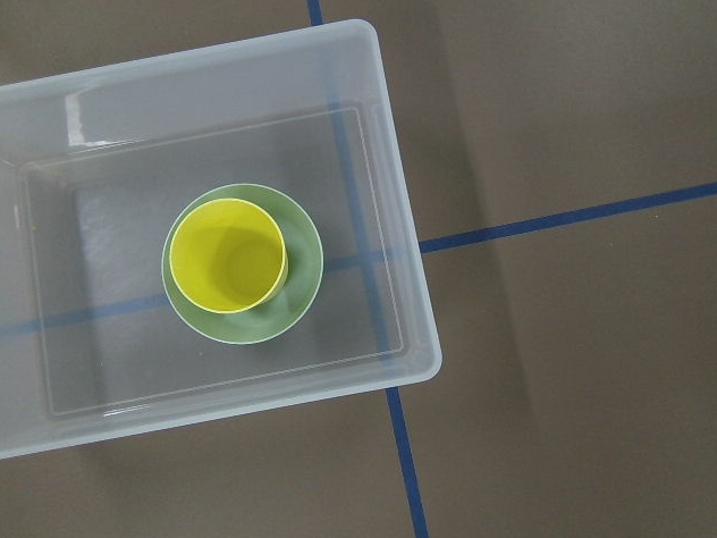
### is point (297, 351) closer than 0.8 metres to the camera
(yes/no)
Yes.

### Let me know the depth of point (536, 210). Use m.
0.432 metres.

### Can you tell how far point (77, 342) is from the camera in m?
0.426 metres.

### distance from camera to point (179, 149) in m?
0.444 metres.

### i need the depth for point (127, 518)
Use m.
0.408 metres.

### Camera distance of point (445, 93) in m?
0.446 metres.

